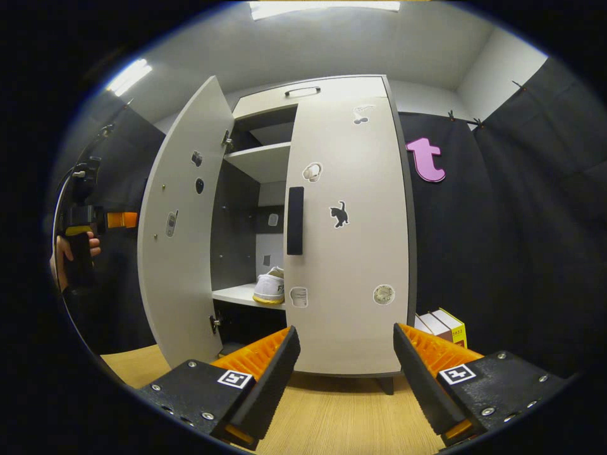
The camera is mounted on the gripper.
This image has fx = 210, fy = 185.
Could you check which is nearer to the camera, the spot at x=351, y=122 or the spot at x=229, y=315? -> spot at x=351, y=122
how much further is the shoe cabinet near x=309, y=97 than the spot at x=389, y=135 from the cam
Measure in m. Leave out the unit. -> 0.099
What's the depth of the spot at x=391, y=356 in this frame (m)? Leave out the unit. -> 0.323
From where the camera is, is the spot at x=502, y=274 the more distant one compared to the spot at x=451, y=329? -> Yes
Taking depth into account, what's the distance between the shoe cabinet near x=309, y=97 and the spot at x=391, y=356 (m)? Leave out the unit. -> 0.805
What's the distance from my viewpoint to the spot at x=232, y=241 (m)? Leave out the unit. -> 0.626
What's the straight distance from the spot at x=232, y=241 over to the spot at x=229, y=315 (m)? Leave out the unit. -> 0.262
